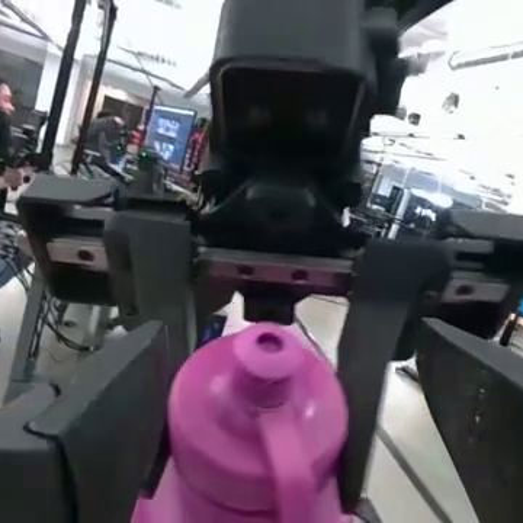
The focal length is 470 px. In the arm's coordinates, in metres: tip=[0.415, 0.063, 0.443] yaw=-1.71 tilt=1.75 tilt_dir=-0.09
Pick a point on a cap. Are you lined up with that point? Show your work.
Cap: pixel (259, 381)
Going straight down, the gripper lands at: (289, 363)
Error right in the picture: about -0.007 m
Error up in the picture: about -0.004 m
Picture right, in the arm's axes = (cos(yaw), sin(yaw)) = (cos(-1.71), sin(-1.71)) = (-0.139, -0.990)
Picture up, in the arm's axes = (-sin(yaw), cos(yaw)) = (0.990, -0.139)
Move = error right * picture right + error up * picture up = -0.007 * (-0.139, -0.990) + (-0.004) * (0.990, -0.139) = (-0.003, 0.007) m
Target = tip + move = (0.415, 0.063) + (-0.003, 0.007) = (0.412, 0.070) m
Length of the move = sqrt((-0.003)^2 + 0.007^2) = 0.008 m
Lined up (within 0.02 m)? 0.008 < 0.02, so yes
